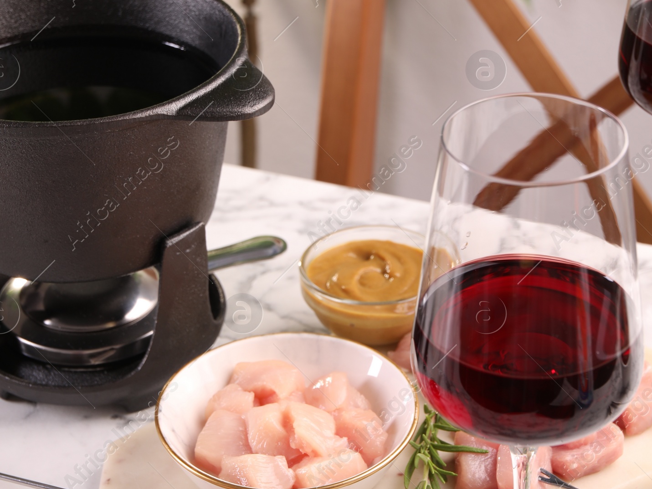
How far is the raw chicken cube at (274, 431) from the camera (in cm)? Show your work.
Edge pixels: (262, 406), (289, 467)
True size: about 3.0 cm
Apparent size = sqrt((289 - 262)^2 + (467 - 406)^2) = 67 px
Focal length: about 2500 px
Depth = focal length * true size / apparent size = 2500 * 3.0 / 67 = 111.9 cm
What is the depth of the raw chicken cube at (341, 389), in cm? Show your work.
Edge pixels: (305, 403), (366, 398)
True size: about 2.8 cm
Apparent size = sqrt((366 - 305)^2 + (403 - 398)^2) = 61 px
Depth = focal length * true size / apparent size = 2500 * 2.8 / 61 = 114.8 cm
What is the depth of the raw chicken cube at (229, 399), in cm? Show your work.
Edge pixels: (205, 407), (254, 400)
True size: about 2.3 cm
Apparent size = sqrt((254 - 205)^2 + (407 - 400)^2) = 49 px
Depth = focal length * true size / apparent size = 2500 * 2.3 / 49 = 117.3 cm
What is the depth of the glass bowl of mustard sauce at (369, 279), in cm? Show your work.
Edge pixels: (300, 285), (418, 285)
True size: about 5.9 cm
Apparent size = 418 - 300 = 118 px
Depth = focal length * true size / apparent size = 2500 * 5.9 / 118 = 125.0 cm
